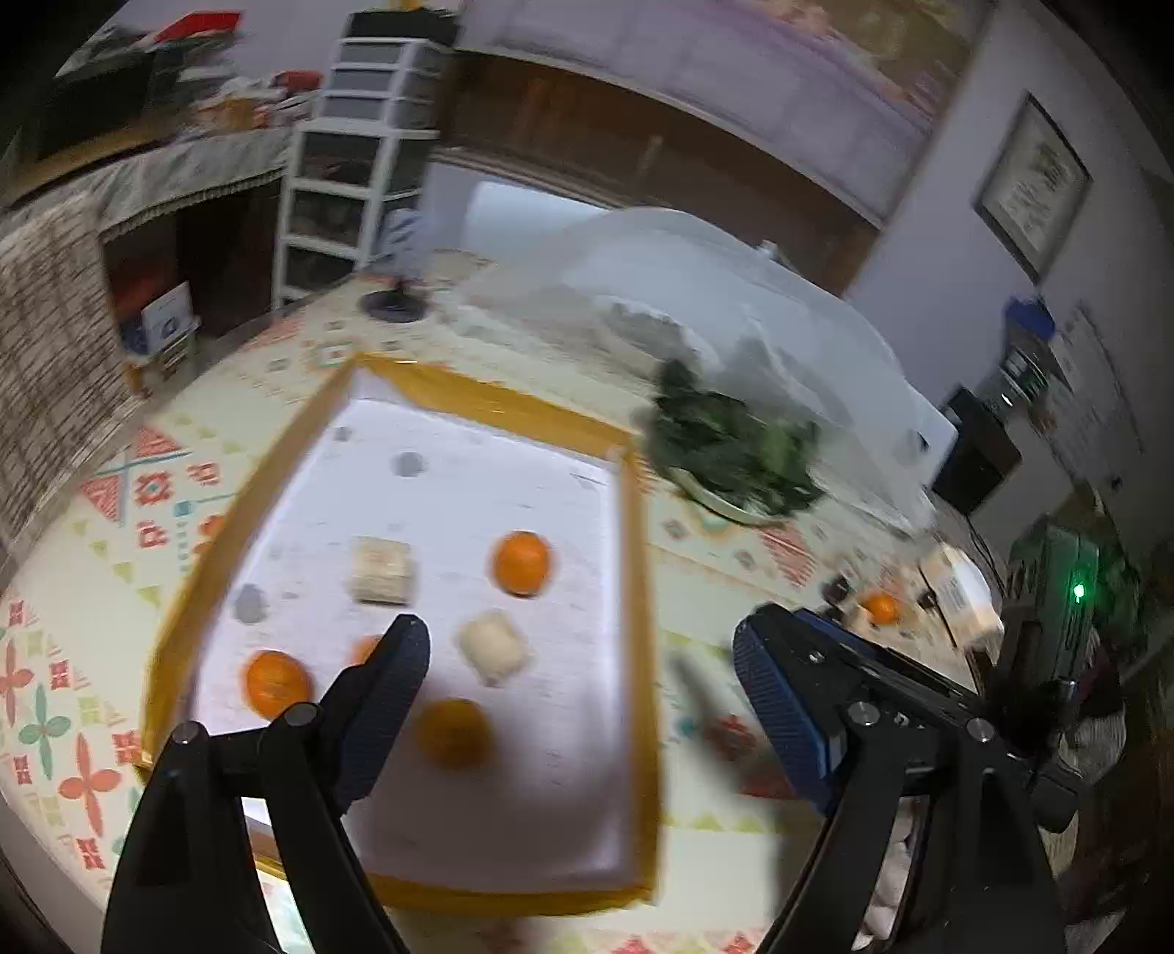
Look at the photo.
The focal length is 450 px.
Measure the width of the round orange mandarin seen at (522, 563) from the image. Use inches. I'd put it at 1.4 inches.
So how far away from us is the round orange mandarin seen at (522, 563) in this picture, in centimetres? That's 24.2 centimetres.
